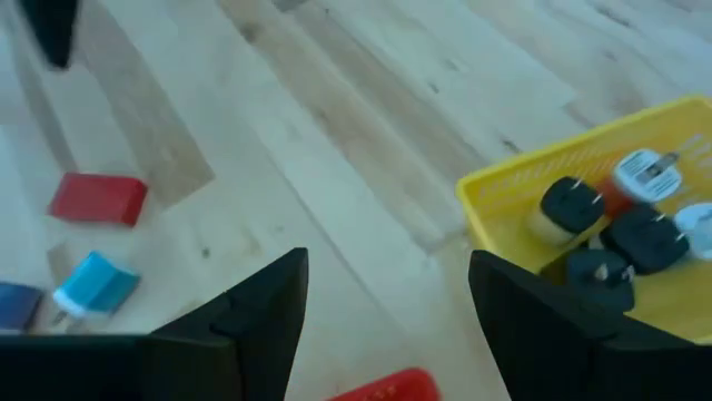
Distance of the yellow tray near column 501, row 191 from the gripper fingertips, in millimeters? Roughly 133 mm.
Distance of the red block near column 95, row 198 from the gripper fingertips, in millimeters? Roughly 256 mm.
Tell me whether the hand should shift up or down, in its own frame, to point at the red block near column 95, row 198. Down.
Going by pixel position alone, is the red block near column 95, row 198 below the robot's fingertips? No.
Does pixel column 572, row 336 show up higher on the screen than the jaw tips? No.
